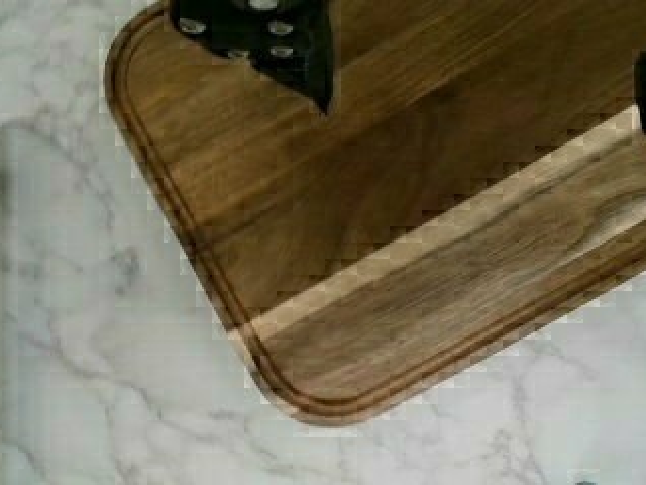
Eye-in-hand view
Question: Distance of point (497, 110) from the lens (centimetres)?
Answer: 39.2 centimeters

Question: Is the gap between the camera and point (525, 429) smaller than 54 centimeters? Return a boolean.
Answer: true

Question: what is distance between point (513, 435) and point (588, 457)
Measure in centimetres.
Answer: 4.6 centimeters

Question: How far does the camera sit from point (572, 322) (centimetres)?
Answer: 38.2 centimeters

Question: I want to know how far point (588, 457) is from the camera. Measure in centimetres.
Answer: 37.2 centimeters

Question: the depth at point (51, 364) (centimetres)?
Answer: 42.8 centimeters

